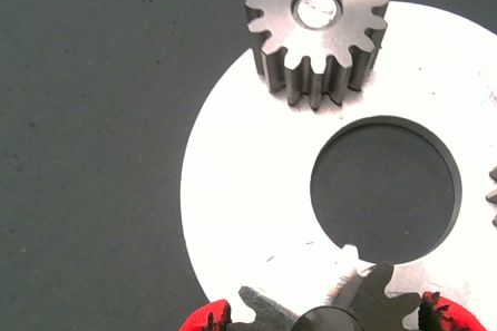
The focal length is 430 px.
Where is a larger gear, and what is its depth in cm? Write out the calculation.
Location: (318, 23)
Edge pixels: (254, 37), (385, 12)
Apparent size = sqrt((385 - 254)^2 + (37 - 12)^2) = 133 px
Physical size ≈ 4.1 cm
Distance from the camera = focal length * physical size / apparent size = 430 * 4.1 / 133 = 13.3 cm
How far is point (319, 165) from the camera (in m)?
0.152
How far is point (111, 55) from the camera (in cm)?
16.0
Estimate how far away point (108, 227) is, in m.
0.149
